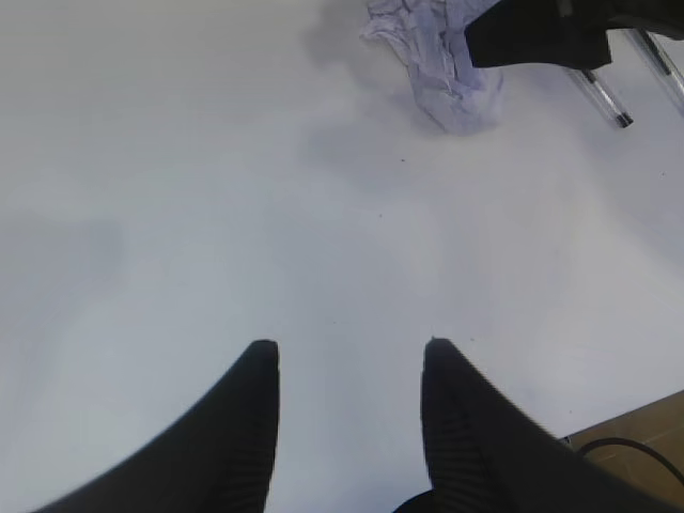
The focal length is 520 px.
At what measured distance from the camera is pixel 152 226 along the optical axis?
0.318 metres

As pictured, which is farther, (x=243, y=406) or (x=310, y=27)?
(x=310, y=27)

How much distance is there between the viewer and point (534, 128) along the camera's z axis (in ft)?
1.204

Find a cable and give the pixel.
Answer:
(632,442)

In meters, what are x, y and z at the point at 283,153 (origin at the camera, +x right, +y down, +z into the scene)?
(-0.038, -0.055, 0.335)

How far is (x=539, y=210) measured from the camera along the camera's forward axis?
362 millimetres

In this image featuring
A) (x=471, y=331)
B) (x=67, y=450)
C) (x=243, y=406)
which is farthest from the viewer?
(x=471, y=331)

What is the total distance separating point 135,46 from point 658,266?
0.379m

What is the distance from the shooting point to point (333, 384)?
32.7 cm

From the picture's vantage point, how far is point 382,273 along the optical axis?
1.112 feet

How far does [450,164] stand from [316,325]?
0.457 ft

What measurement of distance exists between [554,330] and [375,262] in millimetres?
130

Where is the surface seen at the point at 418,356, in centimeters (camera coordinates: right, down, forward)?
(4.8, 7.5, 33.8)

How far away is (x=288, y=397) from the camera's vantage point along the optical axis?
0.322 meters

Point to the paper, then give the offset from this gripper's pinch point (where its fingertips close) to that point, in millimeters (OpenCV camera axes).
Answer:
[437,60], offset (52, -135, 182)

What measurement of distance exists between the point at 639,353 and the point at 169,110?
350 millimetres

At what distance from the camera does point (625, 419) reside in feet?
1.176

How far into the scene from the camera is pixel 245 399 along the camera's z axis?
0.091 meters

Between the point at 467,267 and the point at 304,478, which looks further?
the point at 467,267
